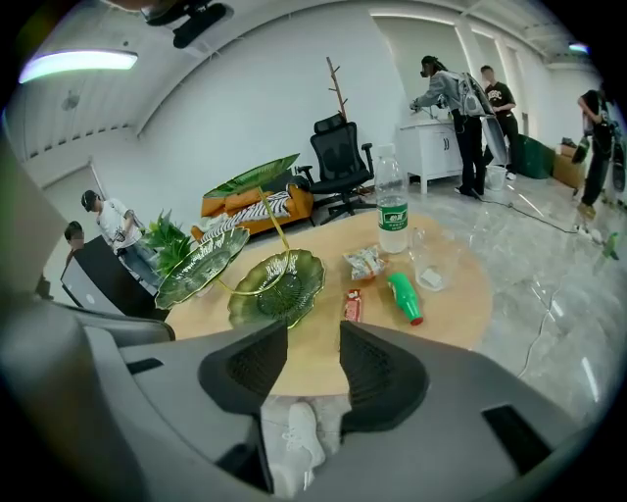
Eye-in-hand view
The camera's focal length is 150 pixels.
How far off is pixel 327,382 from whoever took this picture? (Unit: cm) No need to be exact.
~17 cm.
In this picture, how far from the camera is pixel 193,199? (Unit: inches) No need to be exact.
~82 in.
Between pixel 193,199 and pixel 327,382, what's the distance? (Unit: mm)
~2999 mm.
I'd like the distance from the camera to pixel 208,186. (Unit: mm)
~1976 mm.
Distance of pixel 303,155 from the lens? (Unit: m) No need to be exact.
~1.73 m.
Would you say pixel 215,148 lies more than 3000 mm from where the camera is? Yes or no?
No.
